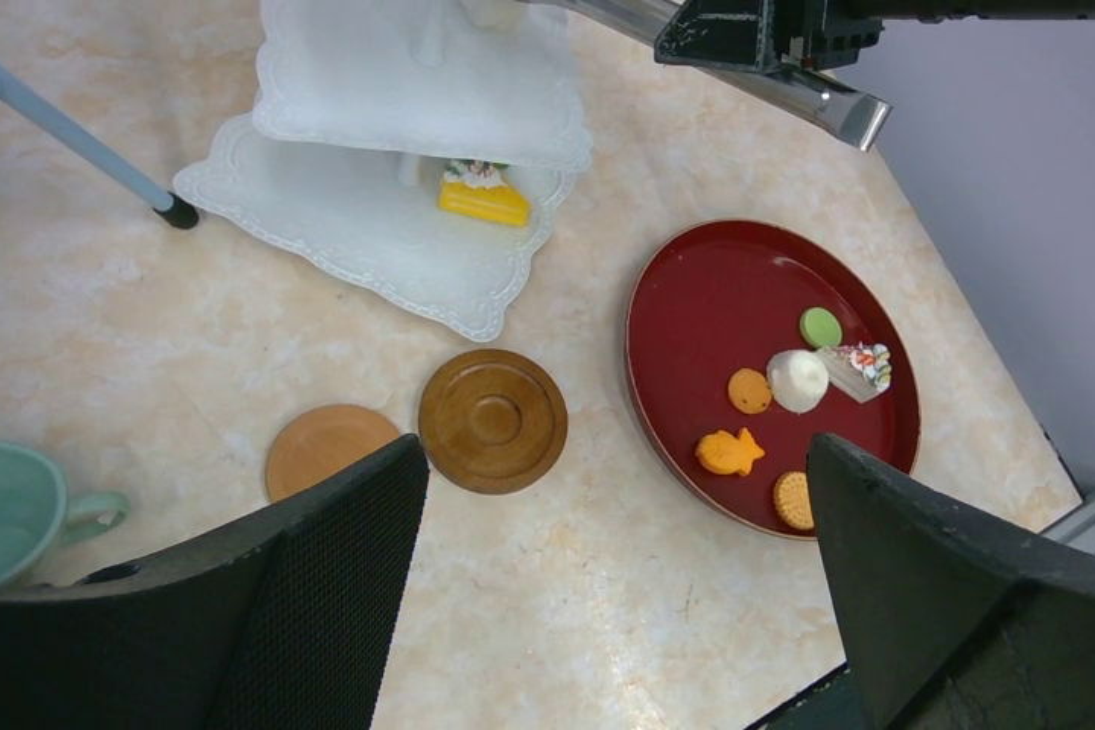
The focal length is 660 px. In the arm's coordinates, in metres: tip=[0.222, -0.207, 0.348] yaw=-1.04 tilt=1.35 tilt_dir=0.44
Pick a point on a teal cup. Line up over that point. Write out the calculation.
Teal cup: pixel (25, 517)
Going straight down, the gripper lands at: (430, 607)
Error right in the picture ~ -0.224 m
Error up in the picture ~ 0.034 m
Picture right, in the arm's axes = (cos(yaw), sin(yaw)) = (cos(-1.04), sin(-1.04)) = (0.506, -0.862)
Picture up, in the arm's axes = (-sin(yaw), cos(yaw)) = (0.862, 0.506)
Move = error right * picture right + error up * picture up = -0.224 * (0.506, -0.862) + 0.034 * (0.862, 0.506) = (-0.084, 0.210) m
New position = tip + move = (0.222, -0.207) + (-0.084, 0.210) = (0.138, 0.003) m
Distance to move = sqrt((-0.084)**2 + 0.210**2) = 0.226 m
Lined up before moving (within 0.02 m)? 0.226 >= 0.02, so no
